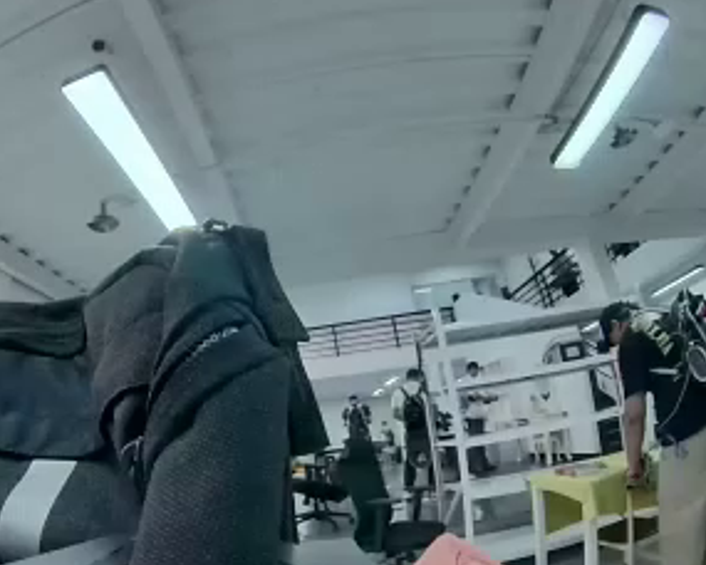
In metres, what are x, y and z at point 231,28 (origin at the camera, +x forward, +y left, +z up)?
(1.519, 0.438, 1.153)

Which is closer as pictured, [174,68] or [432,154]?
[174,68]

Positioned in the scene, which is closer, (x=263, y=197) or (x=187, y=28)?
(x=187, y=28)

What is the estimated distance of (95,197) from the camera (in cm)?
208.9

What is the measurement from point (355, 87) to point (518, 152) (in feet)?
3.801

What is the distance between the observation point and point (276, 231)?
3.164m

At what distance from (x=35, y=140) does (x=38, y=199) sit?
569 mm

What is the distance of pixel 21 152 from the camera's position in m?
1.538

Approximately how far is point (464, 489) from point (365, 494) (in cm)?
70.1

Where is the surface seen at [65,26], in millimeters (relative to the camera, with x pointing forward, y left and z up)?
(1148, 1049, 1166)

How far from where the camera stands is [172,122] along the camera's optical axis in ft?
6.033

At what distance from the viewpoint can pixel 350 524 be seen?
10.413ft

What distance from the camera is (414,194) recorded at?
10.371ft

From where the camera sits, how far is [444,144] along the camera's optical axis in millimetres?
2689

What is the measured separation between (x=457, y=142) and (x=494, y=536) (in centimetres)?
291.3

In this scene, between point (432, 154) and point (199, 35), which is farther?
point (432, 154)

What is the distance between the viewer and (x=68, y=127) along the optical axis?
1574 millimetres

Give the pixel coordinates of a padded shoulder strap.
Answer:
(194, 521)
